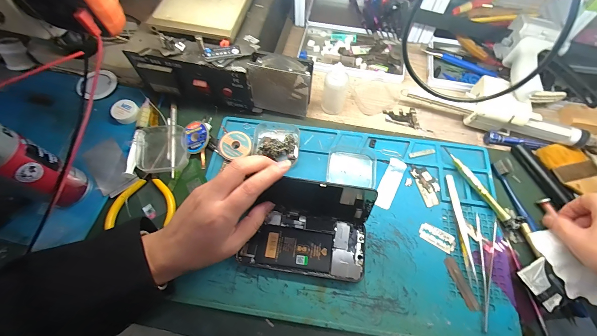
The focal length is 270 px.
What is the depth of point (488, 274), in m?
0.300
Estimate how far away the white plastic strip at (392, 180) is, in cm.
35.0
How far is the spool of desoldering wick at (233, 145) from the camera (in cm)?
36.6
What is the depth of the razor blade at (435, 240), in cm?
32.2
